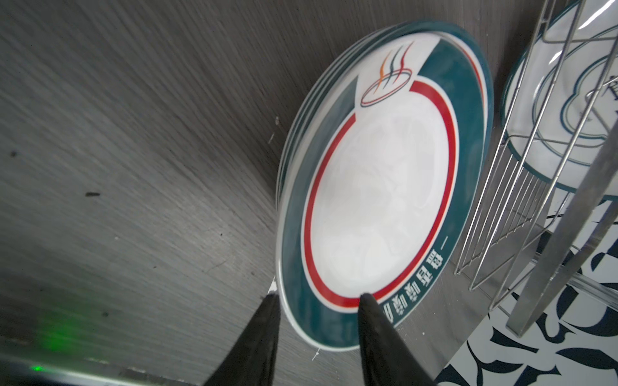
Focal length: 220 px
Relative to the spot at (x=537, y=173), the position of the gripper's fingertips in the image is lower.
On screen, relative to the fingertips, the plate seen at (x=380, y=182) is higher.
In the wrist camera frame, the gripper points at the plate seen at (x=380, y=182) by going up.
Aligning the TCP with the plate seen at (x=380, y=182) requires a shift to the right.
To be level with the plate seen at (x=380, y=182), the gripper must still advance 8.9 cm.
